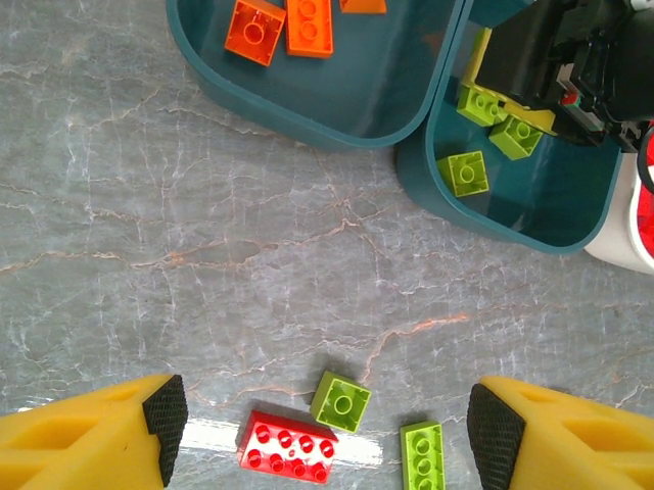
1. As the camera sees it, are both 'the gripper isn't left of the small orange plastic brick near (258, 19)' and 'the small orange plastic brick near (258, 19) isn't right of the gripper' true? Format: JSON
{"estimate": "yes"}
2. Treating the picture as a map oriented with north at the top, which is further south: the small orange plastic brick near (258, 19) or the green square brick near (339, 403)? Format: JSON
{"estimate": "the green square brick"}
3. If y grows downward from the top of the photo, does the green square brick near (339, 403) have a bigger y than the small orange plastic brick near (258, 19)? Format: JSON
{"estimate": "yes"}
